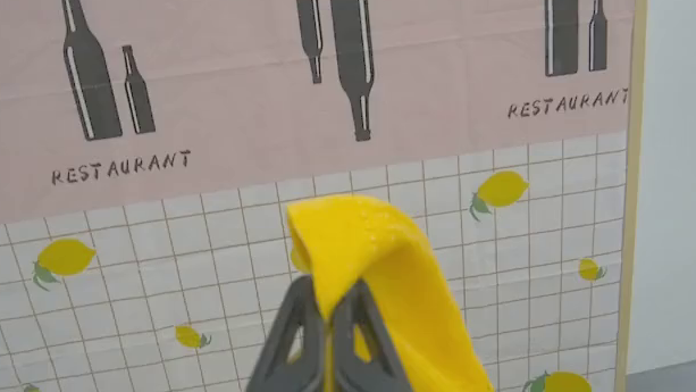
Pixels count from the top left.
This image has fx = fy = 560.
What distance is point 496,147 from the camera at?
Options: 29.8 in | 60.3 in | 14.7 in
29.8 in
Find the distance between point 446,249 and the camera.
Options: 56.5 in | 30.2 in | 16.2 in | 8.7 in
30.2 in
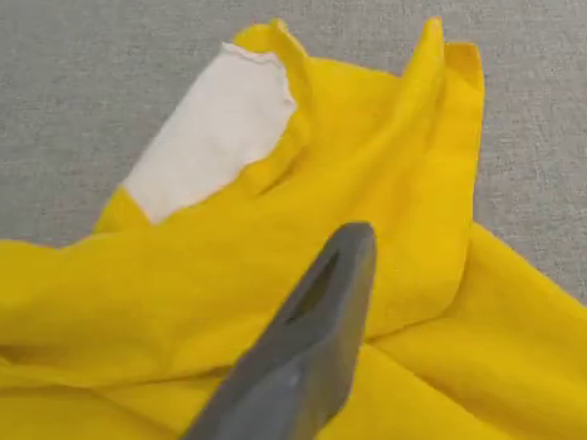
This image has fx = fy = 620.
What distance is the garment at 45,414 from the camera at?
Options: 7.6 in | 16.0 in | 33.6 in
7.6 in
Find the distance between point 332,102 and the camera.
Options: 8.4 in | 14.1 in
8.4 in
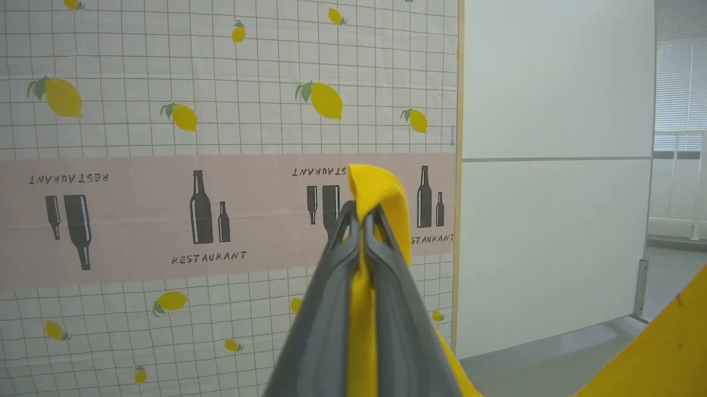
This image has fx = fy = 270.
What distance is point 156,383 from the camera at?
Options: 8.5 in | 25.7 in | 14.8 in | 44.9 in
25.7 in
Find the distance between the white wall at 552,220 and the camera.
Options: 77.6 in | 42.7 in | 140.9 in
42.7 in
